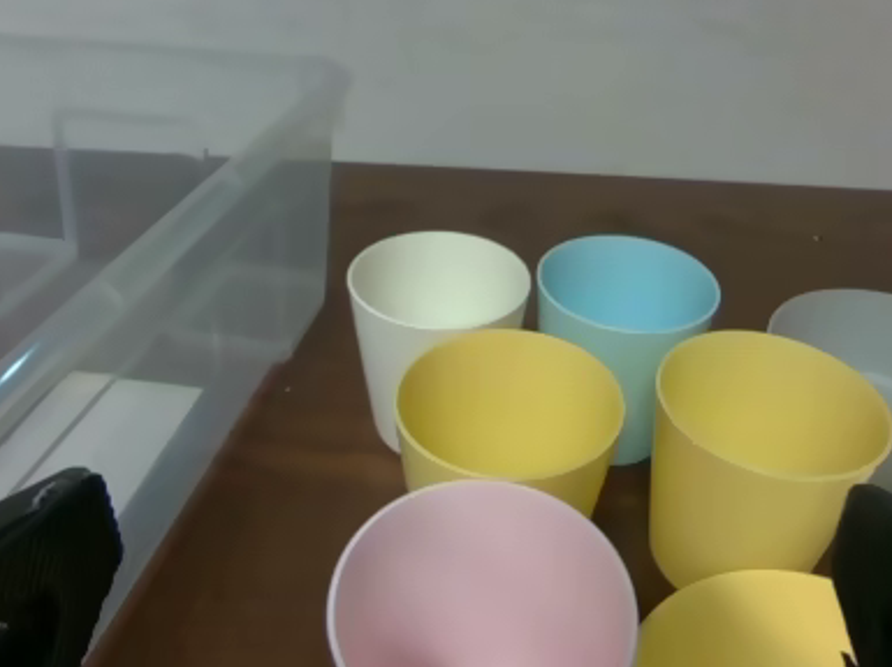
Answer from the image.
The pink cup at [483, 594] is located 15.0 centimeters from the end effector's fingertips.
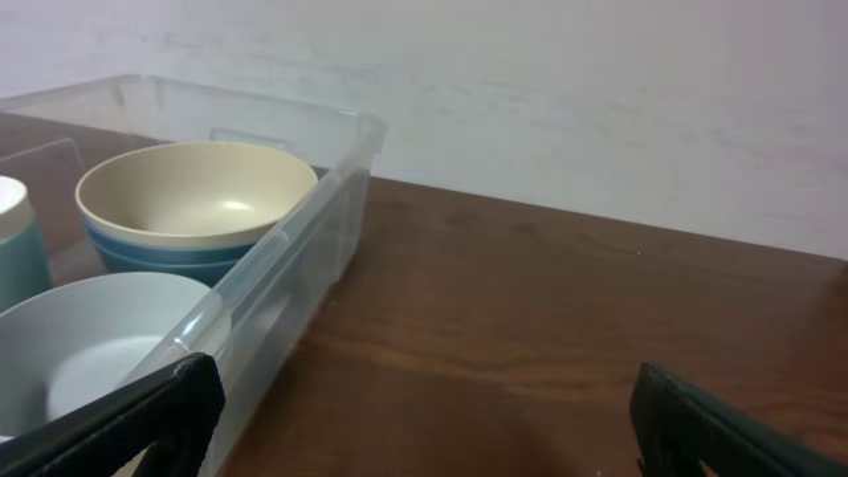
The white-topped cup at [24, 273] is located 28.9 centimeters from the end effector's fingertips.
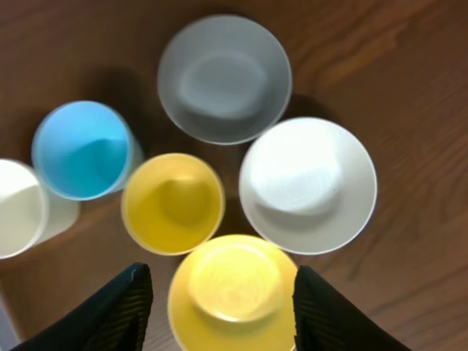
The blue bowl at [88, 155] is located 25.6 centimeters from the end effector's fingertips.
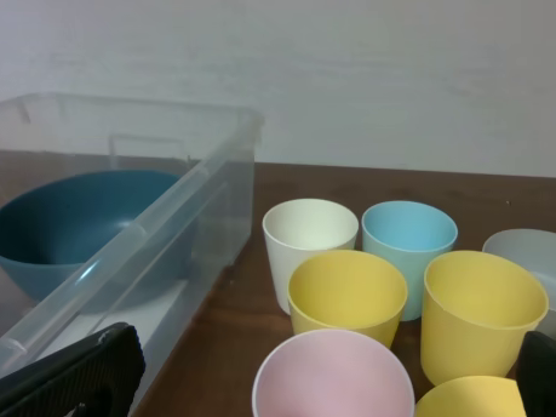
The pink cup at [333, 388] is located 15.0 centimeters from the end effector's fingertips.
